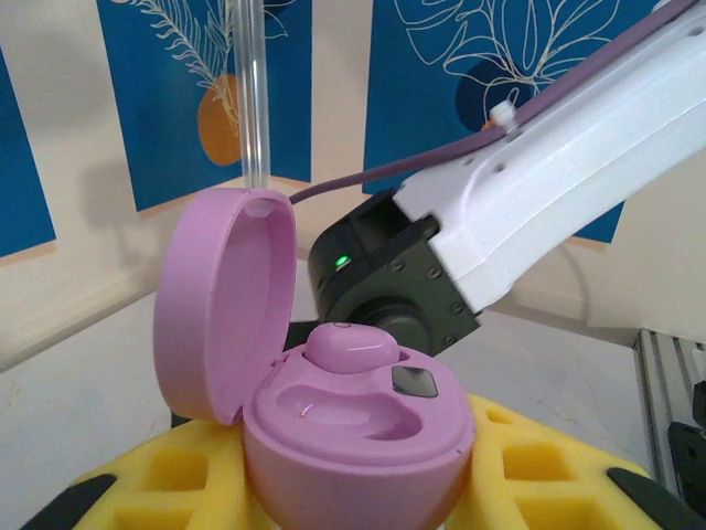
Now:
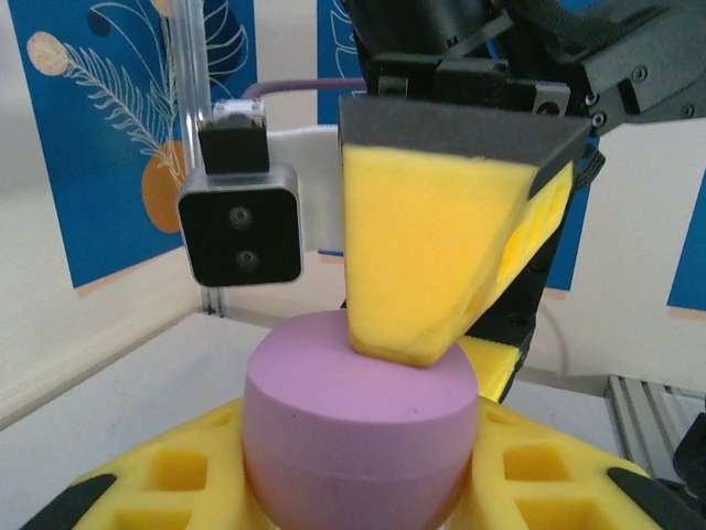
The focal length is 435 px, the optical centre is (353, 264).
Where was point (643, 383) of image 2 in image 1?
[675, 339]
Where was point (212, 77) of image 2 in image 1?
[267, 10]
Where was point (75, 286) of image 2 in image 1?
[138, 209]
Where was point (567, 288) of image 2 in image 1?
[608, 241]
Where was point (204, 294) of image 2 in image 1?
hidden
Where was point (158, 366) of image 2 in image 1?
hidden
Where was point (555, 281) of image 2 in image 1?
[597, 233]
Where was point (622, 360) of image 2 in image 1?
[656, 313]
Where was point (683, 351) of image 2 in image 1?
out of view
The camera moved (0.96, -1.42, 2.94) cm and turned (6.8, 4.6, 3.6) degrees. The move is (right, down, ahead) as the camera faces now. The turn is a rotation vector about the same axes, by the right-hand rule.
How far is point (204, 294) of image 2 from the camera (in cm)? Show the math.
In image 1: hidden, so can't triangulate
Depth by eye ≈ 87.5 cm
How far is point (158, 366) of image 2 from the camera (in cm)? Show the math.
In image 1: hidden, so can't triangulate
Depth by eye ≈ 65.6 cm
